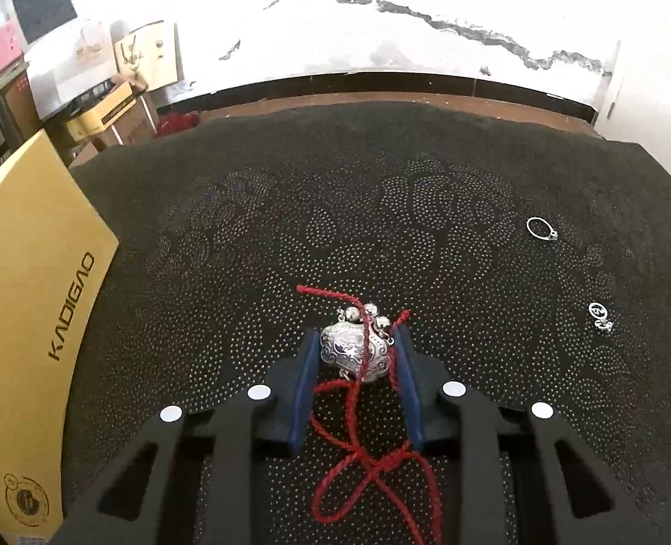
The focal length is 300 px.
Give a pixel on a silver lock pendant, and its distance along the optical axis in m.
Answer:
(351, 352), 0.113 m

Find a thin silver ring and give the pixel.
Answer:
(541, 229)

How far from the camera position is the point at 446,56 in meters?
0.997

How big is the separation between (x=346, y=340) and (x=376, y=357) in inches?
0.54

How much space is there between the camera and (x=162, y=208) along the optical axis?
19.3 centimetres

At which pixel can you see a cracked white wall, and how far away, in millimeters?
[398,22], 896 millimeters

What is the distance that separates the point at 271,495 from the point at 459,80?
1.522 metres

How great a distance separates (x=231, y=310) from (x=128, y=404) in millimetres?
81

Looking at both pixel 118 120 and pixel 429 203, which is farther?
pixel 118 120

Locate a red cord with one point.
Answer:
(375, 469)

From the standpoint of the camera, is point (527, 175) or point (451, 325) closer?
point (451, 325)

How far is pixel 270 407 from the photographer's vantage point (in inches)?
2.97

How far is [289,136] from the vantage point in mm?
225

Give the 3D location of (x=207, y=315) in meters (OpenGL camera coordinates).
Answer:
(-0.066, -0.022, -0.141)

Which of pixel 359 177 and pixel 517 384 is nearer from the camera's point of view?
pixel 517 384

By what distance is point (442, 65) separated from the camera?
3.405 ft

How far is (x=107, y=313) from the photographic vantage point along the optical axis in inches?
5.76

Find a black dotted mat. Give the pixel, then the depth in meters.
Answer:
(351, 219), 0.166 meters

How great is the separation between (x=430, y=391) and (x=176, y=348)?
4.78 inches

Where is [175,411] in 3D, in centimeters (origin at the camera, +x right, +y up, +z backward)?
(-4.6, -4.0, -6.9)

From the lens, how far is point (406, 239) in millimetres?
155

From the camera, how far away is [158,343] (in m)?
0.134
